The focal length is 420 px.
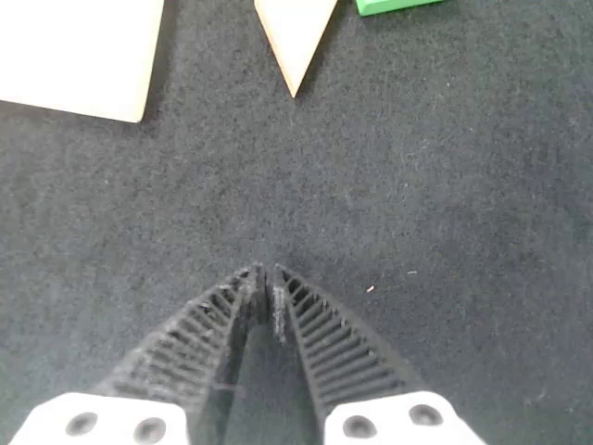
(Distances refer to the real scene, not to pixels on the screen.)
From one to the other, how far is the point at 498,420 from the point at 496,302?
39mm

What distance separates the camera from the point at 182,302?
0.14 meters

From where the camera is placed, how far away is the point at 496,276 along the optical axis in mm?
145

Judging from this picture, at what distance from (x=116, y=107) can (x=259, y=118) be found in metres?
0.05

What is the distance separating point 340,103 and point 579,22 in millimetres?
96

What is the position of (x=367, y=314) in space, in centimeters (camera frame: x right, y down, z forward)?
(2.5, 3.3, 14.0)

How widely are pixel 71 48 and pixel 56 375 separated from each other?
0.10 meters

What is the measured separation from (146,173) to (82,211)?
23 mm

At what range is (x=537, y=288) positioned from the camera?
14.6cm

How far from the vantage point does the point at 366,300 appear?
140 mm

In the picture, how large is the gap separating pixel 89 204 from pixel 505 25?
157mm

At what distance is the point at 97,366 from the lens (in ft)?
0.43

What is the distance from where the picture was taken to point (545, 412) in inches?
5.63

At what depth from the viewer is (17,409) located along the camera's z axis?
128mm

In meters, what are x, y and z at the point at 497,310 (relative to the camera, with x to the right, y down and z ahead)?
(0.070, 0.032, 0.144)

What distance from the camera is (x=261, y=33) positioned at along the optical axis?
0.473 feet

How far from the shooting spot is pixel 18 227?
13.2cm

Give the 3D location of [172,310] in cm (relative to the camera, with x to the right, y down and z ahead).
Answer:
(-3.8, 3.0, 13.4)
